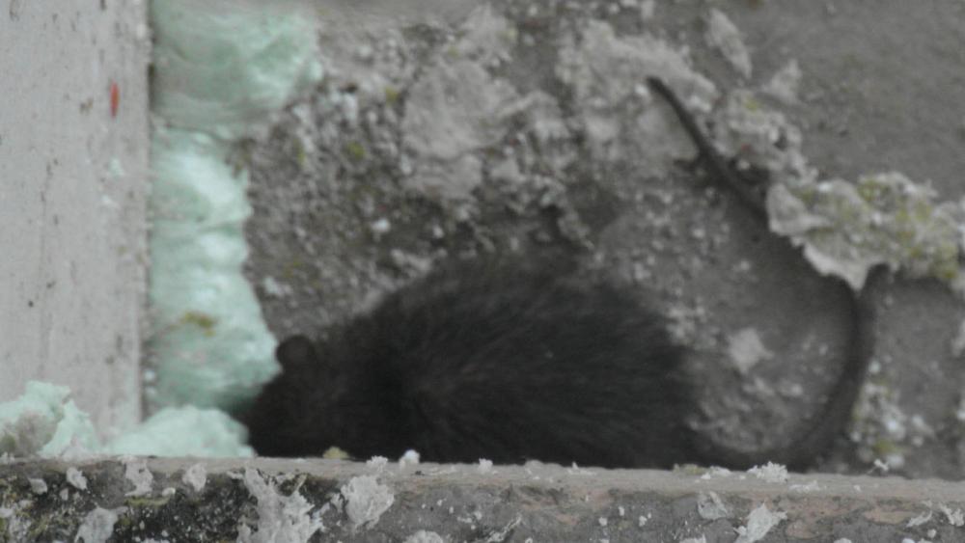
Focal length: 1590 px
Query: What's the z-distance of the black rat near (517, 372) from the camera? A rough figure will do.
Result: 0.53 m
